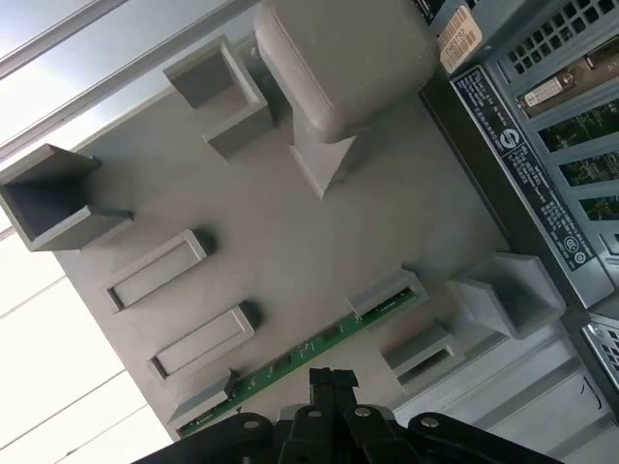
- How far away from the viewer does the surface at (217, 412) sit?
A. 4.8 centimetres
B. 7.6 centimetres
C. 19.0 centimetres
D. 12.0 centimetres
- C.
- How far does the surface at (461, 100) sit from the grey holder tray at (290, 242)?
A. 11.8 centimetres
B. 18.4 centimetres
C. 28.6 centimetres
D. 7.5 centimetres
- A.
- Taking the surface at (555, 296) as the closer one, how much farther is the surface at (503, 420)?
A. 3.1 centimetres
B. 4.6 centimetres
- B.
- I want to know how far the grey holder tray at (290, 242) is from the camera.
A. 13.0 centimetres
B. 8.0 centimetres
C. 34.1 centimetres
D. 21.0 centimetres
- D.
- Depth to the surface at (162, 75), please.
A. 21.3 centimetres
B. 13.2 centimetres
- A.
